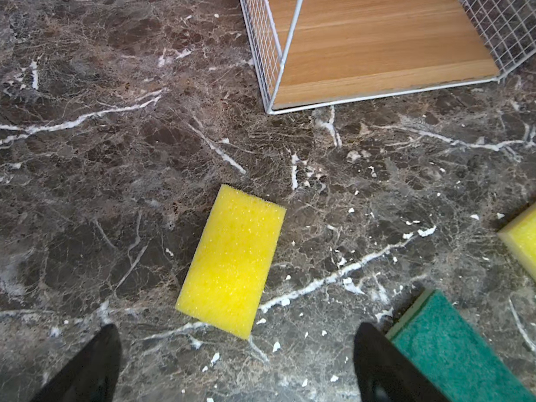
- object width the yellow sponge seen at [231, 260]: 69 millimeters
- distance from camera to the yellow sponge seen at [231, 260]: 267 millimeters
